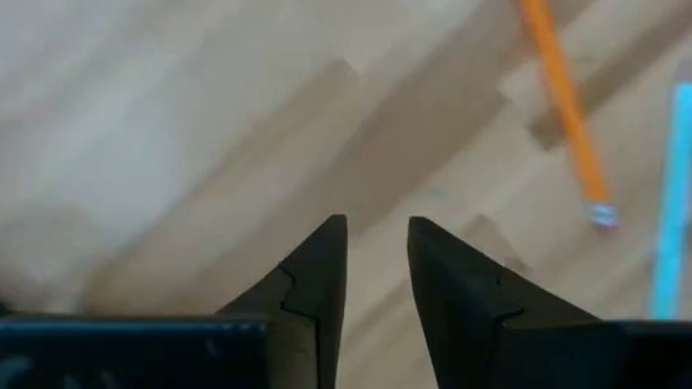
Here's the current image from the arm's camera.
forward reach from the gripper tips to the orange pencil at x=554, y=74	3.6 inches
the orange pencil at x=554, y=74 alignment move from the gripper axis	3.3 inches right, then 1.3 inches up
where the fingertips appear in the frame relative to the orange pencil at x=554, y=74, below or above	below
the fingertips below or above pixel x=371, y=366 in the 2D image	above
